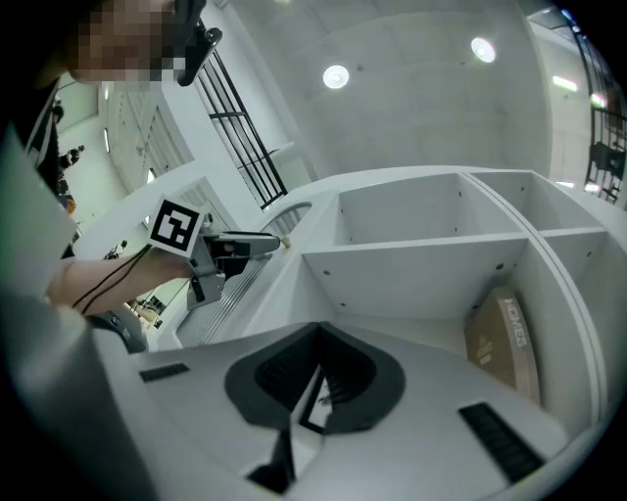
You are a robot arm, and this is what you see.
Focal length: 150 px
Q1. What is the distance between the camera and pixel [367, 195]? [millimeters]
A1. About 470 millimeters

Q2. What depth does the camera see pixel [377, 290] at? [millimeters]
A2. About 284 millimeters

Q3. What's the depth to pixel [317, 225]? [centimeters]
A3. About 35.2 centimeters

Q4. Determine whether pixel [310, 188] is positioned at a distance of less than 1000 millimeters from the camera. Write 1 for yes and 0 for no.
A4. 0

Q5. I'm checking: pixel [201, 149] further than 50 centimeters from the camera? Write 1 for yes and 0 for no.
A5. 1

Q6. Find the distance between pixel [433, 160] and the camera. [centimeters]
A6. About 307.7 centimeters

